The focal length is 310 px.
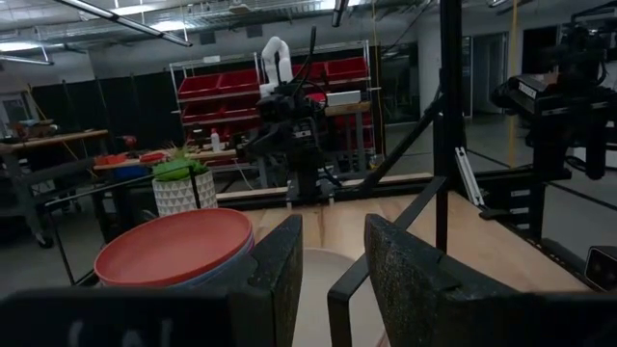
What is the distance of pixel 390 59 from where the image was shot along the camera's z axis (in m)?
4.578

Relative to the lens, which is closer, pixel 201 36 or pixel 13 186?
pixel 13 186

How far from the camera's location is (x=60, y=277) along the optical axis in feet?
7.599

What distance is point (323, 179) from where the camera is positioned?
851 mm

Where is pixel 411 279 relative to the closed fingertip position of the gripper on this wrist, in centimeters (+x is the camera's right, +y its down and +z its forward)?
(1.2, 0.4, -4.0)

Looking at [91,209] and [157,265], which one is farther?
[91,209]

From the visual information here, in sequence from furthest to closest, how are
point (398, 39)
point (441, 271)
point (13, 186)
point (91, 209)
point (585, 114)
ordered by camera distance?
1. point (398, 39)
2. point (91, 209)
3. point (13, 186)
4. point (585, 114)
5. point (441, 271)

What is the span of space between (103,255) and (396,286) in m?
0.414

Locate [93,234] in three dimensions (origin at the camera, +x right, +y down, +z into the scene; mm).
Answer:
(-2113, 568, 3014)

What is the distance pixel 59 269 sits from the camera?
243.8 cm

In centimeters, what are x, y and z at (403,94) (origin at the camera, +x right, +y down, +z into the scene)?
(137.5, -120.9, 461.9)

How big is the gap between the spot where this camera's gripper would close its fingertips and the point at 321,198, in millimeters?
674

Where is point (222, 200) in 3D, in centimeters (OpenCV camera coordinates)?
(-24.6, 6.8, 86.9)

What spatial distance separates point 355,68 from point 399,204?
366.9 cm

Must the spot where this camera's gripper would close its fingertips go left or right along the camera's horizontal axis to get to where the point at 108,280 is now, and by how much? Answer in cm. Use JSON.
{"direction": "left", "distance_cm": 22.5}

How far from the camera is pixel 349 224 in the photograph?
64.9cm

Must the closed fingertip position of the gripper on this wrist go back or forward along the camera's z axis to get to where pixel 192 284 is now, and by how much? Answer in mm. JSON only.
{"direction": "forward", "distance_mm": 221}

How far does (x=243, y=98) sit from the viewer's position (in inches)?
154.14

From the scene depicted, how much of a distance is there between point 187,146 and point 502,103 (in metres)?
3.012

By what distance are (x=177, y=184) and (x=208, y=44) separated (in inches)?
182.11

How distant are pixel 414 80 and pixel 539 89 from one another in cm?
432.0

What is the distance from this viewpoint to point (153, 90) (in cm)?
406.6

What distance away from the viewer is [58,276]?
231.8cm

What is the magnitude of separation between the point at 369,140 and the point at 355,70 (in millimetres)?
959

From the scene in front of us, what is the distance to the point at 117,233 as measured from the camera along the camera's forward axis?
2.798 meters

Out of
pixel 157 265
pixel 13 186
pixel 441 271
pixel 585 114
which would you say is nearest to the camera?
pixel 441 271

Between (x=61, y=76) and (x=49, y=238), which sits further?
(x=61, y=76)
